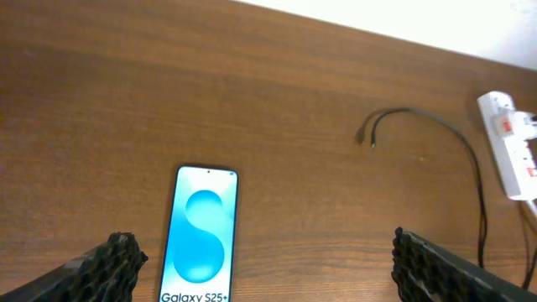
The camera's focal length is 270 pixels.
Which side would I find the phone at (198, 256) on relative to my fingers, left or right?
Left
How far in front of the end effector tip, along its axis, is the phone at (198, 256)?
About 15.1 cm
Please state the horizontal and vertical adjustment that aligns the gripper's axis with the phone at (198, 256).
7.9 cm left / 16.8 cm down
